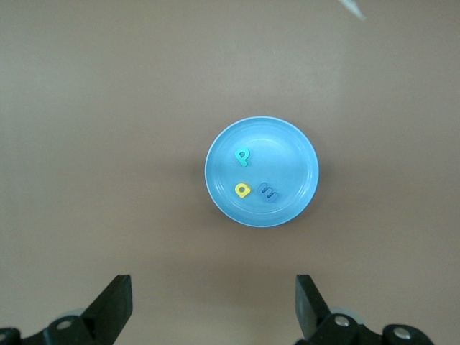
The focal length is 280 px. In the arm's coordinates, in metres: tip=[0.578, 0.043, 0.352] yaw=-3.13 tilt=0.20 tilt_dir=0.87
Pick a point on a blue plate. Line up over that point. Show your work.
Blue plate: at (262, 170)
Where the gripper would land: (251, 164)
Offset right in the image ≈ 0.019 m
Offset up in the image ≈ -0.011 m
Image right, in the arm's axes = (cos(yaw), sin(yaw)) = (cos(-3.13), sin(-3.13)) = (-1.000, -0.012)
Image up, in the arm's axes = (-sin(yaw), cos(yaw)) = (0.012, -1.000)
Move = offset right × image right + offset up × image up = 0.019 × (-1.000, -0.012) + (-0.011) × (0.012, -1.000) = (-0.019, 0.011) m
New position = tip + move = (0.578, 0.043) + (-0.019, 0.011) = (0.559, 0.054) m
Distance to move = √((-0.019)² + 0.011²) = 0.022 m
Lined up before the move (within 0.02 m)? 0.022 ≥ 0.02, so no
